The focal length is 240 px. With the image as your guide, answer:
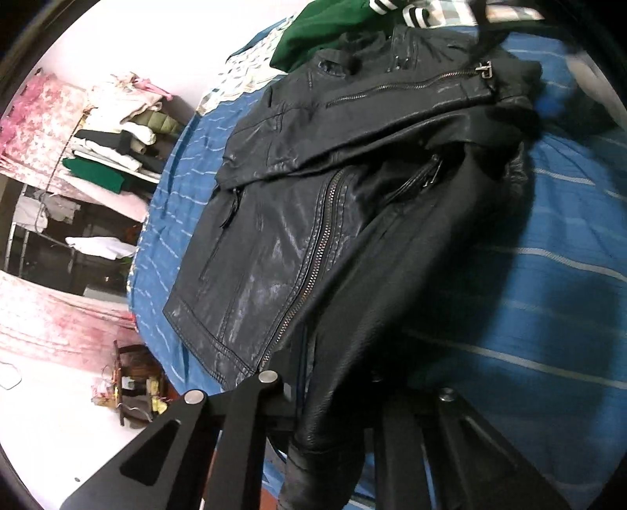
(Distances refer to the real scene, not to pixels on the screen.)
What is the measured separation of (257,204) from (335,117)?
0.130 metres

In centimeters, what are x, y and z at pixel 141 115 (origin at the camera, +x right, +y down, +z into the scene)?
(-122.2, -104.7, 108.5)

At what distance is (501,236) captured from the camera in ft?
0.378

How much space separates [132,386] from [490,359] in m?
2.152

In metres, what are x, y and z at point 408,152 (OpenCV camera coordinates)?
(0.068, -0.084, 0.155)

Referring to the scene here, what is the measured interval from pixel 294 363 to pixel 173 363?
0.339 m

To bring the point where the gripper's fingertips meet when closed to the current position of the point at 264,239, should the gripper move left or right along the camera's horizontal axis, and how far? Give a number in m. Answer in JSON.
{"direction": "left", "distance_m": 0.052}

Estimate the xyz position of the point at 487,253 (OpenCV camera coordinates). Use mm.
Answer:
(105, -7, 120)

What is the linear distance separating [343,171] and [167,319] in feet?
1.131

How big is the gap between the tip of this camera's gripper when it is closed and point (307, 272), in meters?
0.065

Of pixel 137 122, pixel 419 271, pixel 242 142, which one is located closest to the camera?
pixel 419 271

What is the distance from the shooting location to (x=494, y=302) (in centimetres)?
11.1

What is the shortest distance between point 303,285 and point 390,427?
141 mm

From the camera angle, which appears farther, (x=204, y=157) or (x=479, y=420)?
(x=204, y=157)

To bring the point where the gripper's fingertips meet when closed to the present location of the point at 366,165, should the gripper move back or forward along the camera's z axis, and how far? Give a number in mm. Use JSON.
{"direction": "forward", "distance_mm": 47}

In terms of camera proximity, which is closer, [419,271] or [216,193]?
[419,271]

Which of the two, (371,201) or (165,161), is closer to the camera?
(371,201)

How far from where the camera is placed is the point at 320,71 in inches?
11.24

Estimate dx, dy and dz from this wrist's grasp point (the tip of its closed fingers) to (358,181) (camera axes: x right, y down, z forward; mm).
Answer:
(32, -98, 43)

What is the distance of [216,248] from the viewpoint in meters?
0.296

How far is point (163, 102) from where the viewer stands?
1.238 meters

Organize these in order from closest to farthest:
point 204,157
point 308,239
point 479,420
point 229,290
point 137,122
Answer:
1. point 479,420
2. point 308,239
3. point 229,290
4. point 204,157
5. point 137,122

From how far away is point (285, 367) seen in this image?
83 mm

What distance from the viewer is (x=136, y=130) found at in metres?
1.104

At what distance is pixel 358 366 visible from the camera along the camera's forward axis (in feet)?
0.245

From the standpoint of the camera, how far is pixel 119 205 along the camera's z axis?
128.9 cm

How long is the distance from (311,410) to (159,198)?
0.842m
